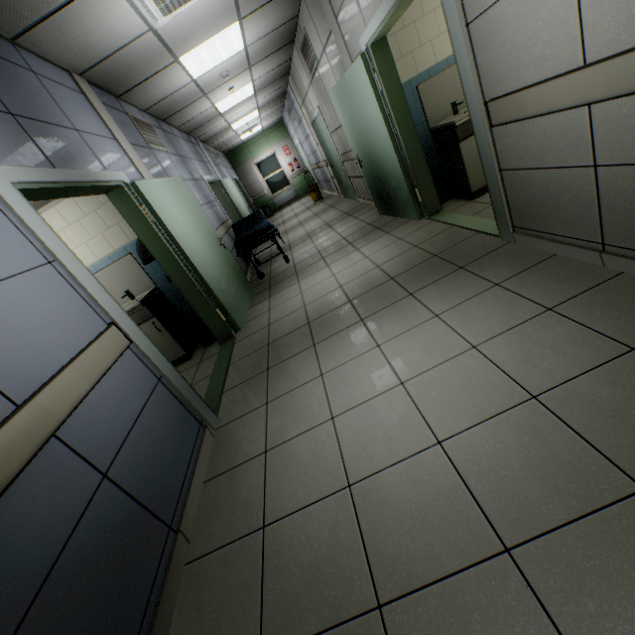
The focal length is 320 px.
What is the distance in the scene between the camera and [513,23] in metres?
1.79

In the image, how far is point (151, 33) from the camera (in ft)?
11.5

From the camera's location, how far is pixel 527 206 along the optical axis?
2422 millimetres

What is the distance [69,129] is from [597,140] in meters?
3.95

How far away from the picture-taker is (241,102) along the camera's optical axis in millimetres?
8039

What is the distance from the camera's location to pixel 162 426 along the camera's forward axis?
6.81 feet

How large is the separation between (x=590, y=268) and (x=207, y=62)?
18.9ft

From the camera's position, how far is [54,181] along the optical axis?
2234 millimetres

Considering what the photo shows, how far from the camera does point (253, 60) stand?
5832 mm

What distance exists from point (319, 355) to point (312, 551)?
1519 mm

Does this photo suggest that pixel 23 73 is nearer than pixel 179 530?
No

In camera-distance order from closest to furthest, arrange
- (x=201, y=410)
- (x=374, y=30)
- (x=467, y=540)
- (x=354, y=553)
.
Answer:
(x=467, y=540) → (x=354, y=553) → (x=201, y=410) → (x=374, y=30)

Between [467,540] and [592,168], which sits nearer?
[467,540]

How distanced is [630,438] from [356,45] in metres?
4.52

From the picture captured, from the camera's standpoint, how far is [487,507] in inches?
49.1

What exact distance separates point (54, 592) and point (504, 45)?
3.44 meters

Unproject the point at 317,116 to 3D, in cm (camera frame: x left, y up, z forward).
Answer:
(-1, 467, 738)

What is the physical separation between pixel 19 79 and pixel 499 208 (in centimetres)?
402

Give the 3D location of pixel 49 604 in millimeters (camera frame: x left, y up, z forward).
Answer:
(943, -1009, 1115)

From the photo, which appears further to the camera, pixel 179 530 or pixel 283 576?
pixel 179 530

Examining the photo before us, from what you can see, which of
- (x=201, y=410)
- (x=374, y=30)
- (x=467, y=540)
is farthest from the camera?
(x=374, y=30)

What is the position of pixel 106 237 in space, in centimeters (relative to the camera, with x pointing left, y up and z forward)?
(267, 101, 403)

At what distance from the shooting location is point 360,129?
452cm
